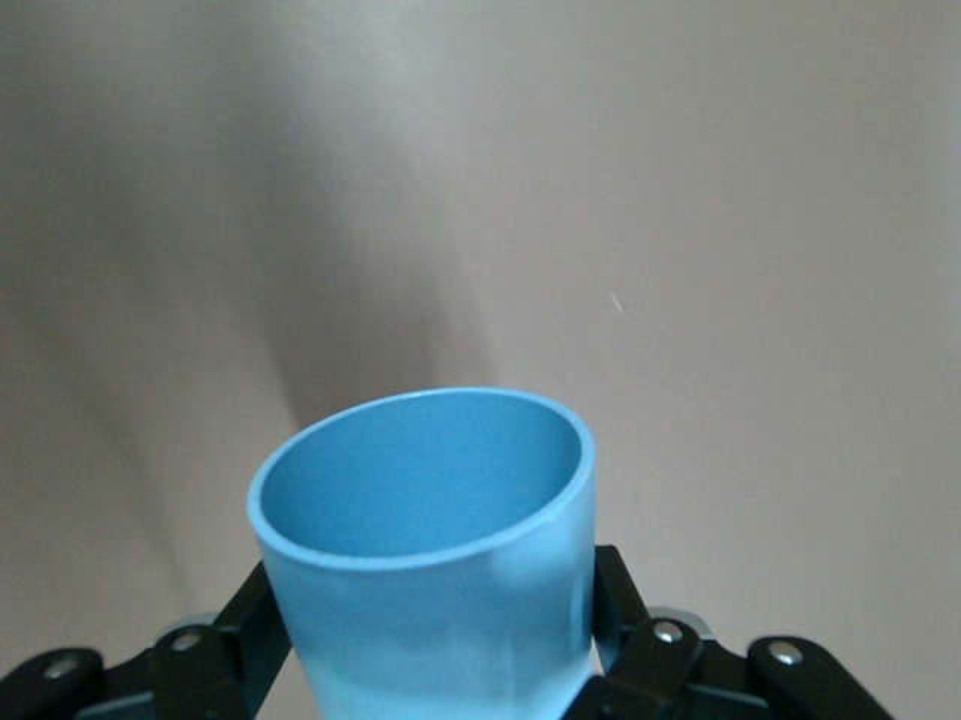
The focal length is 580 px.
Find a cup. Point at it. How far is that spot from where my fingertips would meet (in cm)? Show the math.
Where the fingertips would meet: at (446, 573), depth ≈ 16.4 cm
Cup: at (422, 521), depth ≈ 18.2 cm
Forward = object depth − fingertip depth = 18.2 − 16.4 = 1.8 cm
Right of the fingertips ≈ -0.8 cm
Down from the fingertips ≈ -1.0 cm
Total distance = √(forward² + right² + down²) = √(1.8² + (-0.8)² + (-1.0)²) = 2.2 cm
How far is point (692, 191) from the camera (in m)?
0.287
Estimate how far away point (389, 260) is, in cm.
27.2
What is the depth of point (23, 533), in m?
0.257
